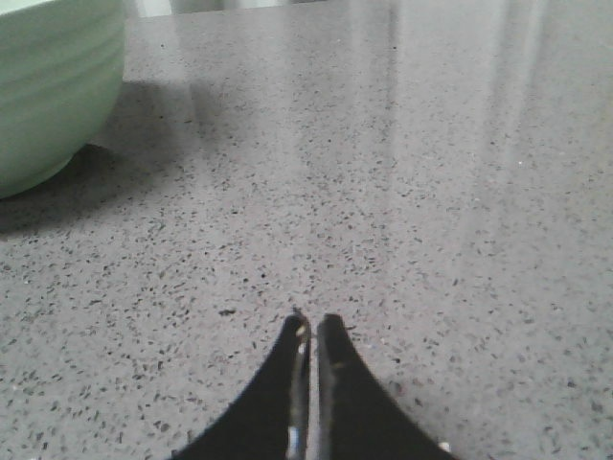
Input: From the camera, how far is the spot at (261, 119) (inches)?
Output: The spot at (261, 119) sits about 12.4 in away.
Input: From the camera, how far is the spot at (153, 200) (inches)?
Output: The spot at (153, 200) sits about 9.6 in away.
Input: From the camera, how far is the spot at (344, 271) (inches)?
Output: The spot at (344, 271) sits about 7.5 in away.
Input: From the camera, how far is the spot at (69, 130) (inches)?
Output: The spot at (69, 130) sits about 9.1 in away.
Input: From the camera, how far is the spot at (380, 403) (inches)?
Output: The spot at (380, 403) sits about 3.0 in away.
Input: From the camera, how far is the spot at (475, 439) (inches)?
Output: The spot at (475, 439) sits about 5.3 in away.
